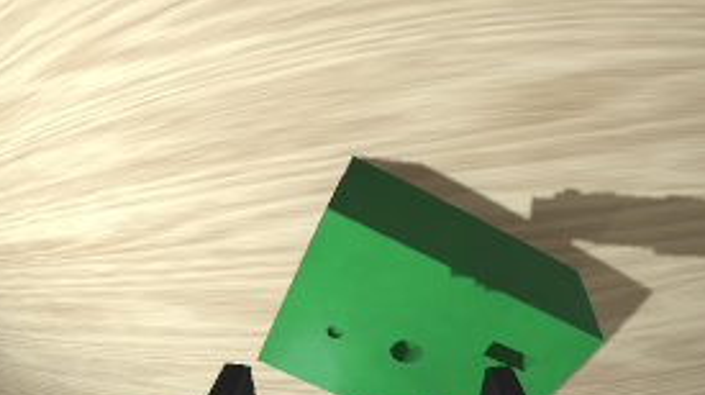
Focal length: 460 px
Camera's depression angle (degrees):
63°
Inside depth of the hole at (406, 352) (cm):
1.1 cm
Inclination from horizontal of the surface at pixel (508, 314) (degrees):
1°
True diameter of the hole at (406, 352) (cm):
1.6 cm
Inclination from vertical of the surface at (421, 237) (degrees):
1°
